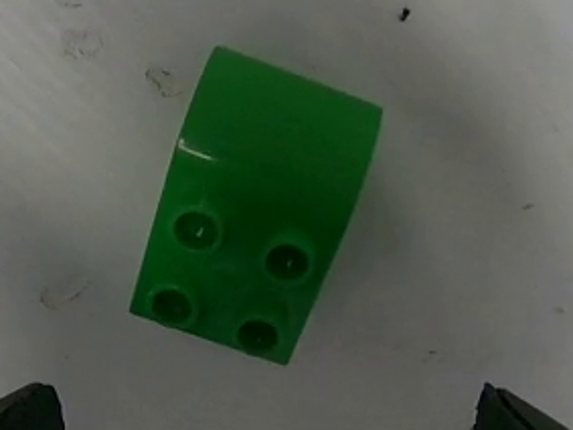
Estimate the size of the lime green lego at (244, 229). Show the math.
Physical size ≈ 4.9 cm
Edges: (204, 337), (301, 77)
Size in pixels = √((301 − 204)² + (337 − 77)²) = 278 px
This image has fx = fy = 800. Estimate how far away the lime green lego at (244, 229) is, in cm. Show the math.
Distance from the camera = focal length × physical size / size in pixels = 800 × 4.9 / 278 = 14.1 cm
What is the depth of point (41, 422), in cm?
13.9
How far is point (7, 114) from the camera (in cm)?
14.7
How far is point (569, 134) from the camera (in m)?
0.140
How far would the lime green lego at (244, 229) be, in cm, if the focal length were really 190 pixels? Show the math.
Distance from the camera = focal length × physical size / size in pixels = 190 × 4.9 / 278 = 3.3 cm
